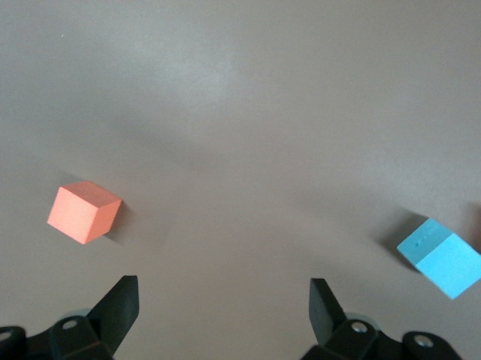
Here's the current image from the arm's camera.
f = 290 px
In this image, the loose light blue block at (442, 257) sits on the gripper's right.
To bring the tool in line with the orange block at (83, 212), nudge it left.
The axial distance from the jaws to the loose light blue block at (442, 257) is 17.0 cm.
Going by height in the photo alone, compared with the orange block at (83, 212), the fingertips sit lower.
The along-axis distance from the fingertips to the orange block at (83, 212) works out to 23.1 cm.
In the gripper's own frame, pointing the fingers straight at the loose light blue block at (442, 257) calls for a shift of 24.3 cm right and 4.0 cm down.
